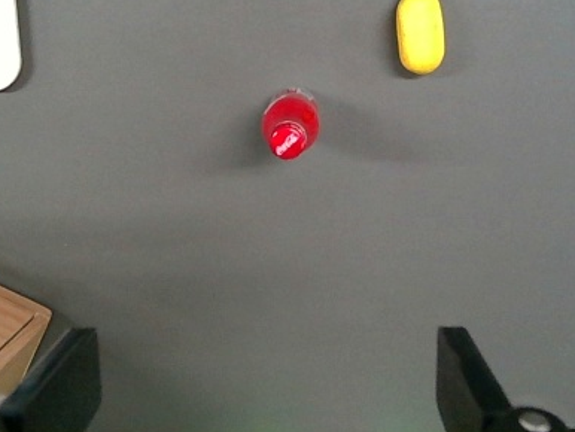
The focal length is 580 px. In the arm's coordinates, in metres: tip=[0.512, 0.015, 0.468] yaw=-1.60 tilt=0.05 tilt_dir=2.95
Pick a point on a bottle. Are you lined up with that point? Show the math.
Bottle: pixel (292, 118)
Where the gripper would land: (290, 136)
Error right in the picture ≈ 0.002 m
Error up in the picture ≈ 0.011 m
Picture right, in the arm's axes = (cos(yaw), sin(yaw)) = (cos(-1.60), sin(-1.60)) = (-0.029, -1.000)
Picture up, in the arm's axes = (-sin(yaw), cos(yaw)) = (1.000, -0.029)
Move = error right * picture right + error up * picture up = 0.002 * (-0.029, -1.000) + 0.011 * (1.000, -0.029) = (0.011, -0.002) m
Target = tip + move = (0.512, 0.015) + (0.011, -0.002) = (0.523, 0.013) m
Distance to move = sqrt(0.011^2 + (-0.002)^2) = 0.011 m
Lined up (within 0.02 m)? 0.011 < 0.02, so yes
